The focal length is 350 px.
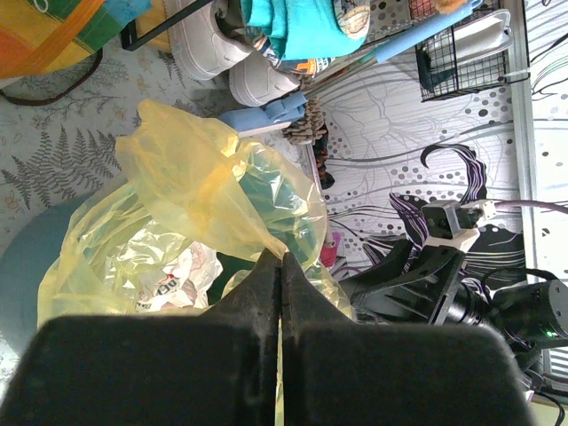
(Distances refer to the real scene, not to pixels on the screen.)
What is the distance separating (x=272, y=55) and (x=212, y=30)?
10.5 cm

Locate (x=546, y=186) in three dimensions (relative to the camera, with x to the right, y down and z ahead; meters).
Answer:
(0.514, -0.064, 0.667)

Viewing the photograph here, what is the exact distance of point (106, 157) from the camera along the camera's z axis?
0.47 m

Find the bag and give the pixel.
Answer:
(195, 177)

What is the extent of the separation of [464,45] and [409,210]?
0.39m

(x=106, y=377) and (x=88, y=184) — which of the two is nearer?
(x=106, y=377)

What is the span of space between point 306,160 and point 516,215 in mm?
473

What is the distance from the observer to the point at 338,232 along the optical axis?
0.97 m

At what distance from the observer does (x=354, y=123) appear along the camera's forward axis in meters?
0.87

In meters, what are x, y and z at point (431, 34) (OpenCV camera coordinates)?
(0.219, -0.273, 0.503)

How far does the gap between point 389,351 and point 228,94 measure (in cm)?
68.1

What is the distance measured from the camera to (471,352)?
3.3cm

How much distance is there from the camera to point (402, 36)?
51.6cm

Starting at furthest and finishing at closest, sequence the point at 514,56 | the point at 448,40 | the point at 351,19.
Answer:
the point at 514,56 → the point at 448,40 → the point at 351,19

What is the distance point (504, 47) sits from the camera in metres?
0.55

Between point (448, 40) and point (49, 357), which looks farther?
point (448, 40)

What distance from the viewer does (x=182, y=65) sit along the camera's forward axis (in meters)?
0.52

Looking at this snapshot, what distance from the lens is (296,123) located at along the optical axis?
0.77 meters
